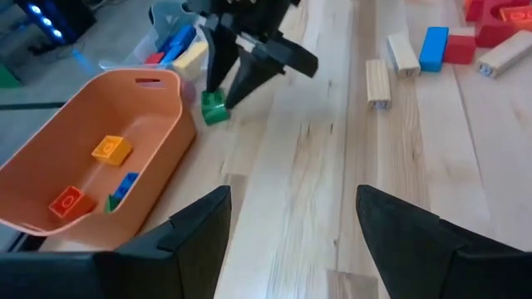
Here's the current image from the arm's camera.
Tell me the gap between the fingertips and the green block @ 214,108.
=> Around 10.6 in.
